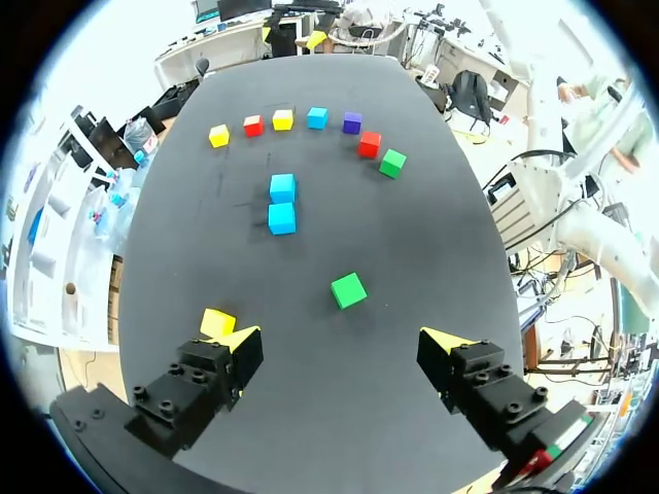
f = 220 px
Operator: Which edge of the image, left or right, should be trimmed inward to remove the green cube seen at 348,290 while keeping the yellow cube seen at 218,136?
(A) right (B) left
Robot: A
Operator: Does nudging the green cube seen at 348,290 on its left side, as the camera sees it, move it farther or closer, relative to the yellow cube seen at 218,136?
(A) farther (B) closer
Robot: A
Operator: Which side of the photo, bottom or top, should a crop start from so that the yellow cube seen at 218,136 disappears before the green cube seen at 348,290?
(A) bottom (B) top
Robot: B
